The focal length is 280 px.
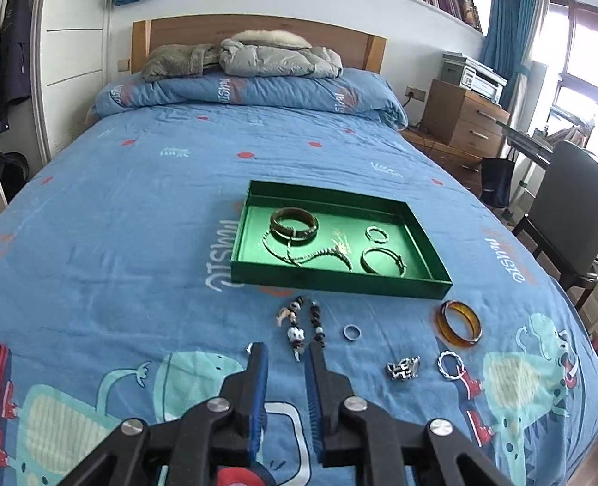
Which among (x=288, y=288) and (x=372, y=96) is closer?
(x=288, y=288)

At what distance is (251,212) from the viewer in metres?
0.459

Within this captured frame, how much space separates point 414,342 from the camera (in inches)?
11.96

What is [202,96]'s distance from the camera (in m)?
1.105

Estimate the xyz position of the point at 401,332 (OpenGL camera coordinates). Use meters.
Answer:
(0.124, -0.105, -0.312)

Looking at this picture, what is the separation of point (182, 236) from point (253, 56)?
3.568 ft

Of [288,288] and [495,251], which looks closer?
[288,288]

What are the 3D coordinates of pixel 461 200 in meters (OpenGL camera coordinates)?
(0.462, 0.132, -0.712)

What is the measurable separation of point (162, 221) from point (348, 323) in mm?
316

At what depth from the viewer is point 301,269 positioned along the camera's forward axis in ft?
1.063

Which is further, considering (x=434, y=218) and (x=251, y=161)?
(x=251, y=161)

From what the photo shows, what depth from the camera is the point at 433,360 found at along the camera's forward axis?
0.943ft

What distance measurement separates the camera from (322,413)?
0.071m

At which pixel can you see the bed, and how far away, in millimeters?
(105, 241), 356 millimeters

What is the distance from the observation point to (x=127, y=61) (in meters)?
1.301

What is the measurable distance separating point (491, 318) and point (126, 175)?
2.434 ft

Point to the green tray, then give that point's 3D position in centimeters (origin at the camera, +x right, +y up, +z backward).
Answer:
(336, 283), at (4.6, -4.8, -33.9)

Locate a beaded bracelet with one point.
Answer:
[306,327]

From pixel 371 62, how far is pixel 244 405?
6.436 feet

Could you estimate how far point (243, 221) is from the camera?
400mm
